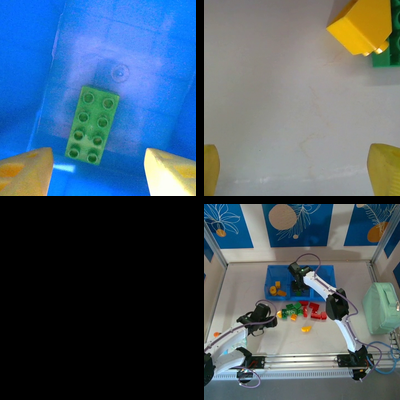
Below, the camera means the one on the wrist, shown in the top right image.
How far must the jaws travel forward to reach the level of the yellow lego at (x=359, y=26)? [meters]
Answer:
About 0.059 m
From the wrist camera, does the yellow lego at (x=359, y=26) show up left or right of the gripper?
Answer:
Right
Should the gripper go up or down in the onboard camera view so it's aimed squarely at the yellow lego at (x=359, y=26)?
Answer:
Up
